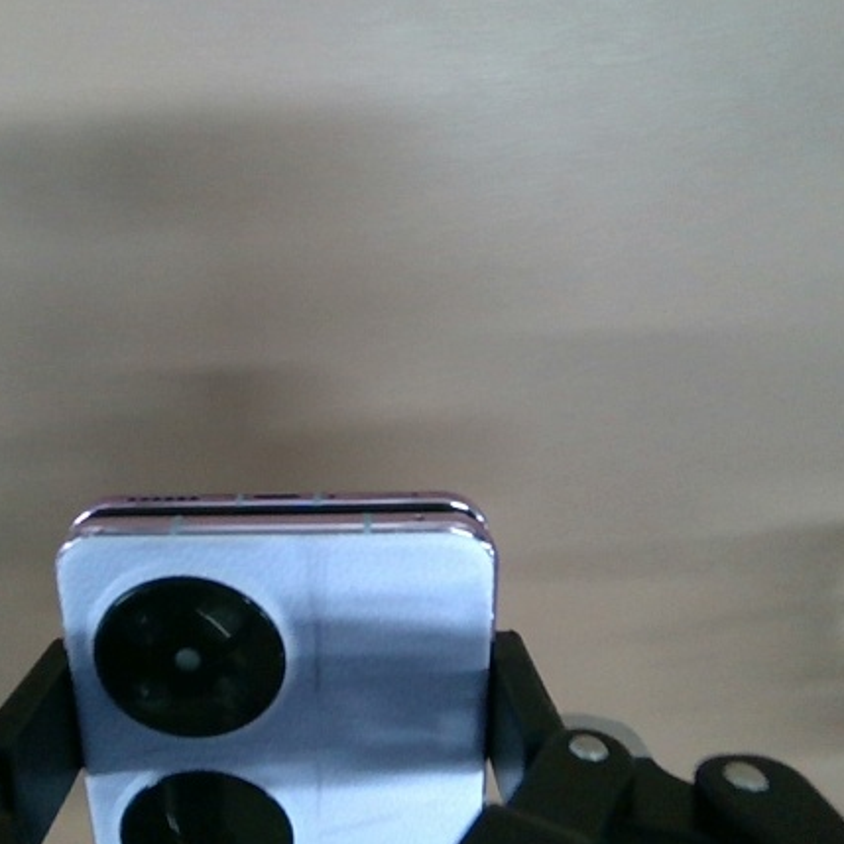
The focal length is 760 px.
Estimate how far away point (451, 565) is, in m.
0.124
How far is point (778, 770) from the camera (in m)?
0.099
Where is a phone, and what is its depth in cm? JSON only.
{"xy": [278, 652], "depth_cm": 12.5}
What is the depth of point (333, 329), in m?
0.245
